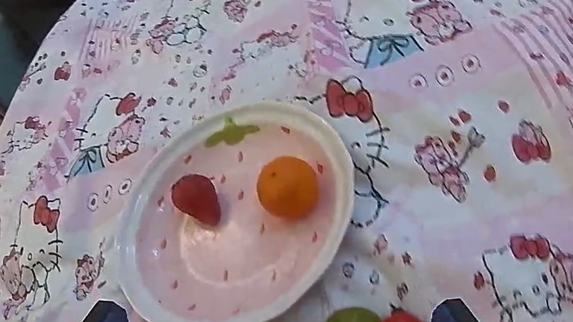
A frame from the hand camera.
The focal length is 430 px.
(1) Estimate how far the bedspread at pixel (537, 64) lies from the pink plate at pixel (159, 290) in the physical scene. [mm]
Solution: 326 mm.
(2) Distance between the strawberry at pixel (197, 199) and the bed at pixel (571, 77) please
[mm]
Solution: 294 mm.
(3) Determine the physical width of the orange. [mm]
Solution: 44 mm.
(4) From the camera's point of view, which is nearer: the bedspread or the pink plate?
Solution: The bedspread.
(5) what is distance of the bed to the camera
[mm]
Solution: 233 mm.
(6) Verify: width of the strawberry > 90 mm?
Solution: No.
